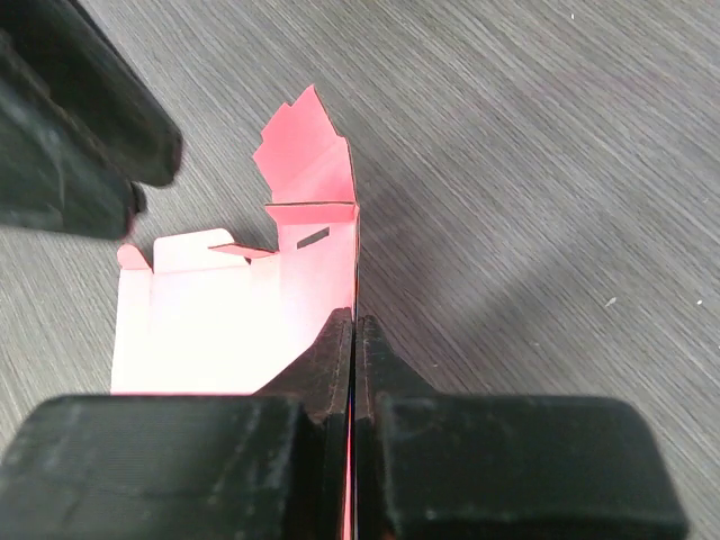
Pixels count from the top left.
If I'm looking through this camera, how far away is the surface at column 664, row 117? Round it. 20 cm
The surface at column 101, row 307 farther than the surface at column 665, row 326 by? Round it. 9 cm
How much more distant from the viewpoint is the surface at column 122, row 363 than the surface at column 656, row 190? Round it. 7 cm
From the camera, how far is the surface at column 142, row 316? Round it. 27 cm
